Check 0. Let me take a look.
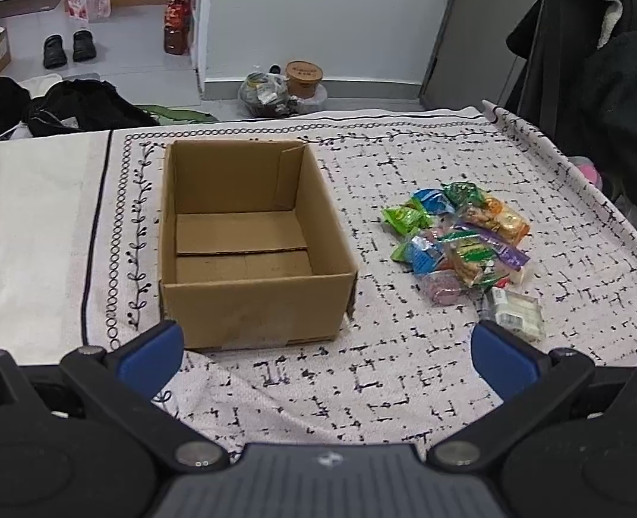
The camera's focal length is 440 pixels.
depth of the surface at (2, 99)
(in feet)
3.6
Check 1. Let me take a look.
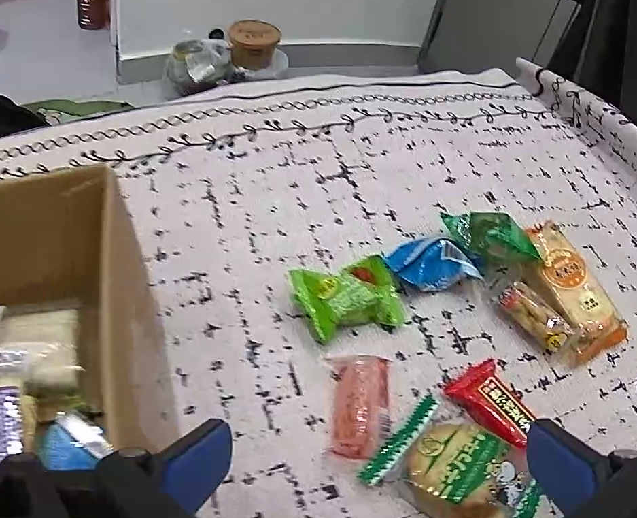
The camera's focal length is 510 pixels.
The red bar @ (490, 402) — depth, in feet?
0.8
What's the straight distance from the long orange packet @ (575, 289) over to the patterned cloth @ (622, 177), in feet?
0.7
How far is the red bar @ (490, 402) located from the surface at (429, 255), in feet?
0.3
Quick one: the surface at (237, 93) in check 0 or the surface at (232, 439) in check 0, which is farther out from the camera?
surface at (237, 93) in check 0
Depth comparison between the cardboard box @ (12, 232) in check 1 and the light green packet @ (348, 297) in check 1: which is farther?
light green packet
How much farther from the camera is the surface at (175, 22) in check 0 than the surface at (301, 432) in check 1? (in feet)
4.4
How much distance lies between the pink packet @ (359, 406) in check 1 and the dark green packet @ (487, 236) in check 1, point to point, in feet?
0.4
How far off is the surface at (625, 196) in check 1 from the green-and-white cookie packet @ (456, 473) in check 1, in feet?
1.1
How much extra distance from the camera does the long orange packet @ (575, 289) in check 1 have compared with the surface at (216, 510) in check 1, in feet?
0.3
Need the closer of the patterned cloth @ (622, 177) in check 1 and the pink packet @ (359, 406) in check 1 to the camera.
pink packet
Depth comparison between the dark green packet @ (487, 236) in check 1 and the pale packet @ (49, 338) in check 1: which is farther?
dark green packet
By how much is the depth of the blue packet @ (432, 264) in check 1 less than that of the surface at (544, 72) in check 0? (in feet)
1.1
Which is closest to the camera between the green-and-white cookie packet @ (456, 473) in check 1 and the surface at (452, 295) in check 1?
green-and-white cookie packet @ (456, 473) in check 1
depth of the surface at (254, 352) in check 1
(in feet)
0.9
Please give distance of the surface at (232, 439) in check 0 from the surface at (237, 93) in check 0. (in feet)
4.7
